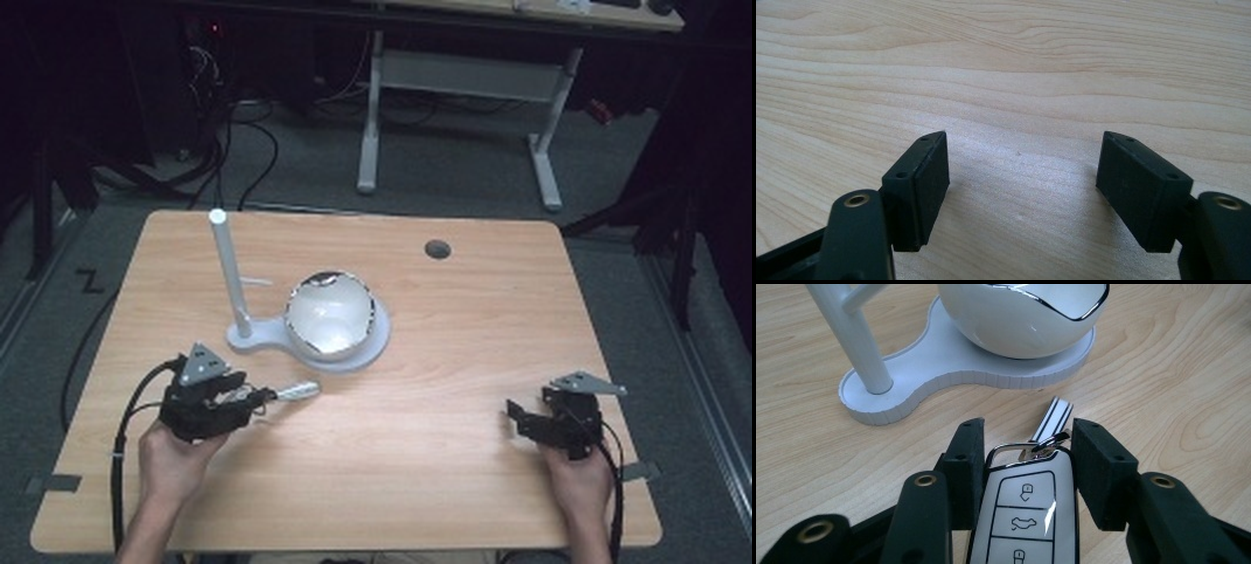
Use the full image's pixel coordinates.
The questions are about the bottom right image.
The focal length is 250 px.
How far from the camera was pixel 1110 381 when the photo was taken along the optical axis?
0.778ft

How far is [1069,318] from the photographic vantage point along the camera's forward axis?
16.4 cm

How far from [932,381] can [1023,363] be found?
0.080 metres

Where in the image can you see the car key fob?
[1025, 516]

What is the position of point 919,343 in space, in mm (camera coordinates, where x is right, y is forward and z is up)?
(-75, 227, 73)

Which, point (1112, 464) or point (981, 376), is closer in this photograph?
point (1112, 464)

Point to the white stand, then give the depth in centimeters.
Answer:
(948, 366), 21.3 centimeters

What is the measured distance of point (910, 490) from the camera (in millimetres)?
65

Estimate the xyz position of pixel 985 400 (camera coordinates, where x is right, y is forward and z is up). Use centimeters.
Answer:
(-1.5, 21.3, 1.9)

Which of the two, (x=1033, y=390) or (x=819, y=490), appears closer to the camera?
(x=819, y=490)

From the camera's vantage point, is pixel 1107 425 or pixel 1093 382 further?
pixel 1093 382

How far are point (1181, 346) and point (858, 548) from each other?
33.2 cm

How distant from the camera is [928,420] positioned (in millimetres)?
199

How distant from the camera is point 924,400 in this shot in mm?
209

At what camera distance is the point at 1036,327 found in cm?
16.2

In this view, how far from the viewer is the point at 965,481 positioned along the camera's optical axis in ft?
0.246

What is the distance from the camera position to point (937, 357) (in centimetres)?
21.8

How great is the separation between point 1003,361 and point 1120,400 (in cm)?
10.9

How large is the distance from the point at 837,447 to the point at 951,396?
0.092 meters
